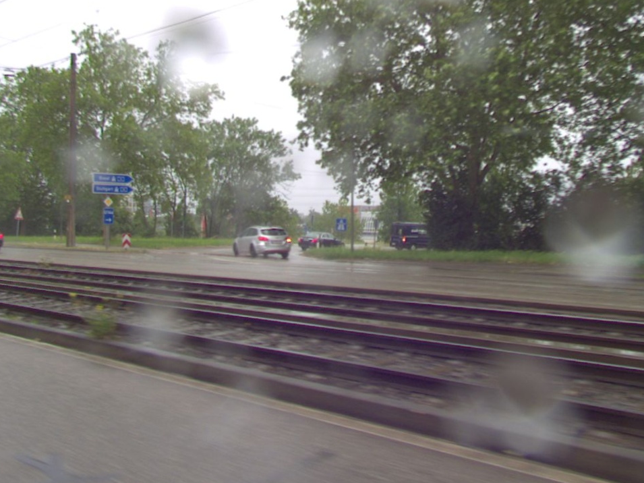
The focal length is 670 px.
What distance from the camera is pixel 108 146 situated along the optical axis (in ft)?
140

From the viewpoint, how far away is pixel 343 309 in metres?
12.0

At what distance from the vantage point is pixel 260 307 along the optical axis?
37.4ft

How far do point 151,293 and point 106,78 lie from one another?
37.4m

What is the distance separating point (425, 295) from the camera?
1431 centimetres

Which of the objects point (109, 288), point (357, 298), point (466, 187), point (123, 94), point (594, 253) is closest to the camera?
point (357, 298)

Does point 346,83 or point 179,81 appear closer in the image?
point 346,83

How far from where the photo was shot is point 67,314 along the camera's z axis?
11403mm

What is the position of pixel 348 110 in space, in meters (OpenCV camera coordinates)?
(1.15, -5.45, 28.49)

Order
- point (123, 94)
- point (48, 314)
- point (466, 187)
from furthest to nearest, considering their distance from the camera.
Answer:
point (123, 94), point (466, 187), point (48, 314)

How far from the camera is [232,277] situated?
18767 mm

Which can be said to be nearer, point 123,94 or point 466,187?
point 466,187

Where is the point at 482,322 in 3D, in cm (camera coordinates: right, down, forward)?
(243, 119, 1027)

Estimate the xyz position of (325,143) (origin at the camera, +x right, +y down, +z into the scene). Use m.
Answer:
(0.16, -5.04, 35.32)

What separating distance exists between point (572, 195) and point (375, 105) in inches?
405

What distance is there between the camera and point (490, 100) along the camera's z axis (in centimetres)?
2397

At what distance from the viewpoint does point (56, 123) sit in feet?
140

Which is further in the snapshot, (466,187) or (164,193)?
(164,193)

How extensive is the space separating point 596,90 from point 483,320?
20319 millimetres

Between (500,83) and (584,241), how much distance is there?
8606 millimetres

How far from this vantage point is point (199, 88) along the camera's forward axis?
47715 mm

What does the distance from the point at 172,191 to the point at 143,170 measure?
32.3ft

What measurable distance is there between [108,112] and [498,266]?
92.9ft
